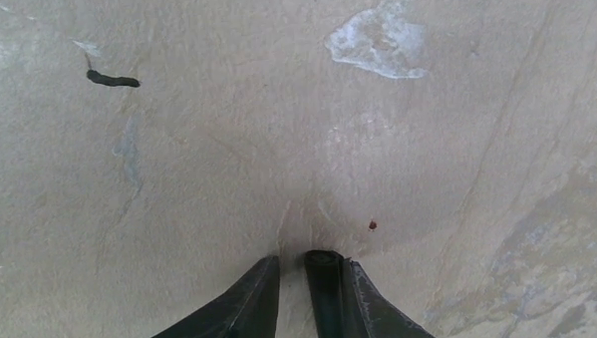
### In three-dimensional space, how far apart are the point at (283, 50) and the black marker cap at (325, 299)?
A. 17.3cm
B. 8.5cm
B

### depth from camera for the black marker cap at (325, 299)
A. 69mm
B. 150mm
B

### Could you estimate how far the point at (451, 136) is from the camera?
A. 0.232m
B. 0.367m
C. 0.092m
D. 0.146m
D

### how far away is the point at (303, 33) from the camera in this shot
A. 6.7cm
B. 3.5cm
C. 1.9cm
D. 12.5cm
D

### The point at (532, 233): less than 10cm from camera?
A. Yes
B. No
B

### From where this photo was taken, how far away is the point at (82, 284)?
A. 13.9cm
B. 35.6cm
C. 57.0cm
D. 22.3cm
A

